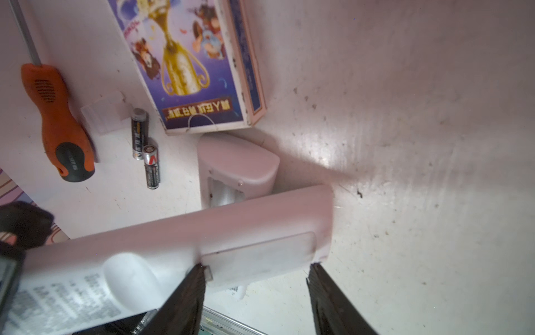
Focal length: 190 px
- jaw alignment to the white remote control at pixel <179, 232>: left: 1.4 inches, up: 0.8 inches
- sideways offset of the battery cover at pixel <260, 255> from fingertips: right: 0.1 inches
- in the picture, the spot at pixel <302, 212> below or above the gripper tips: above
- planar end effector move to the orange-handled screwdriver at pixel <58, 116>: left: 6.5 inches, up: 2.1 inches
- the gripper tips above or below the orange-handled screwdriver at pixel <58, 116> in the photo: below
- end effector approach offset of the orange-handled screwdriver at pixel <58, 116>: 3.9 inches
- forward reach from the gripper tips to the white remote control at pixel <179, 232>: 0.2 inches
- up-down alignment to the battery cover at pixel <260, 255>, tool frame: up: 0.3 inches
